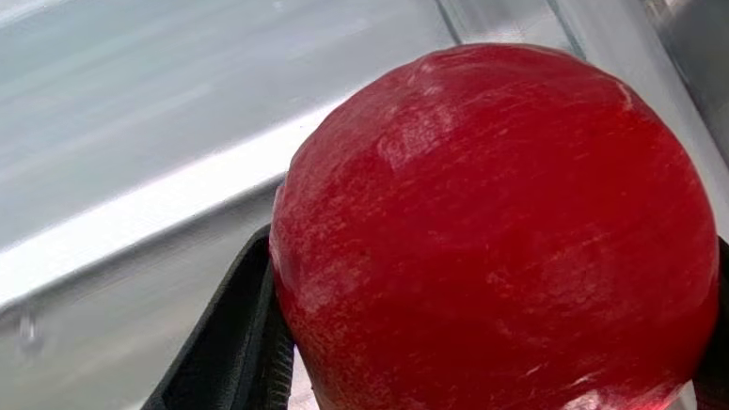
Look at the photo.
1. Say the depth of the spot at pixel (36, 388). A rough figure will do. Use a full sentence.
In camera coordinates, the spot at pixel (36, 388) has a depth of 288 mm.
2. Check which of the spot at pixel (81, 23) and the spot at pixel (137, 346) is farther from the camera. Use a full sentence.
Measured from the camera, the farther of the spot at pixel (81, 23) and the spot at pixel (137, 346) is the spot at pixel (137, 346).
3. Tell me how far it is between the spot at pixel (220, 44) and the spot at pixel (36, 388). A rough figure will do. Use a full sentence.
From the spot at pixel (220, 44) to the spot at pixel (36, 388) it is 175 mm.
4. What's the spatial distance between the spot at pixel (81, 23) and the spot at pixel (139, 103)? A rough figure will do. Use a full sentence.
Taking depth into account, the spot at pixel (81, 23) and the spot at pixel (139, 103) are 34 mm apart.
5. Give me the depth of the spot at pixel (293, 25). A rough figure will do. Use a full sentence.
In camera coordinates, the spot at pixel (293, 25) has a depth of 258 mm.
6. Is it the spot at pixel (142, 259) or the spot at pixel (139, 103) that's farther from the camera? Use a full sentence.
Out of the spot at pixel (142, 259) and the spot at pixel (139, 103), the one further from the camera is the spot at pixel (142, 259).
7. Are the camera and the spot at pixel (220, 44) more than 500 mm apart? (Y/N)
N
